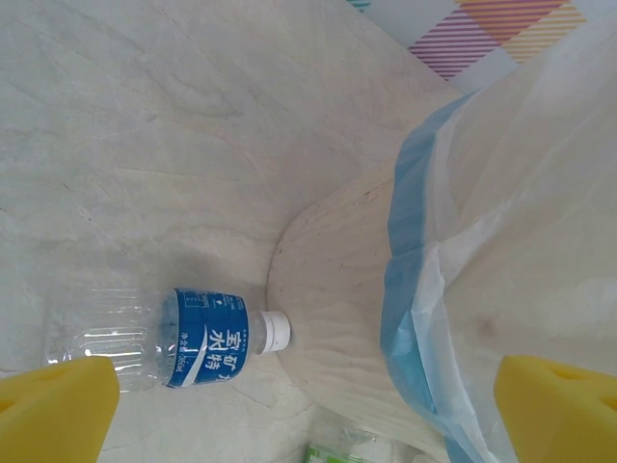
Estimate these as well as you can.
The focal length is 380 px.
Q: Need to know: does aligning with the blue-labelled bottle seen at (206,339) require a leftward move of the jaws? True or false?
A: True.
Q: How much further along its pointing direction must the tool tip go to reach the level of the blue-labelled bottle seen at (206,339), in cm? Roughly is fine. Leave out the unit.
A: 12
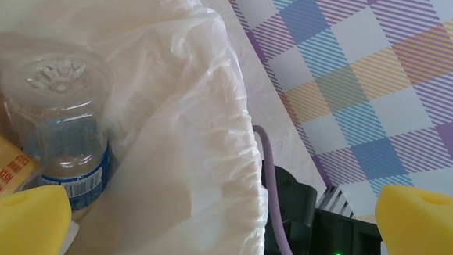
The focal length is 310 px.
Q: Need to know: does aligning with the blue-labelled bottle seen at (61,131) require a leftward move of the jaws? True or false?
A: True.
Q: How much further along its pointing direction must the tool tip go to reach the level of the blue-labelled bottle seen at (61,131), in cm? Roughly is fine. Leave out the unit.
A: 10
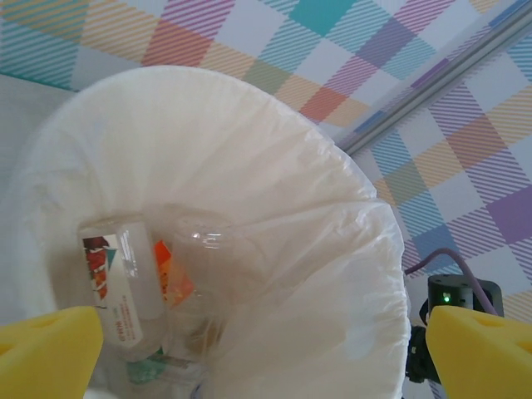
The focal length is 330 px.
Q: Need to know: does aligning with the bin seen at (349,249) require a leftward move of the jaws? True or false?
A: False.
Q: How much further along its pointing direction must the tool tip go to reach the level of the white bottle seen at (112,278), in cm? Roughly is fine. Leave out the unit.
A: 18
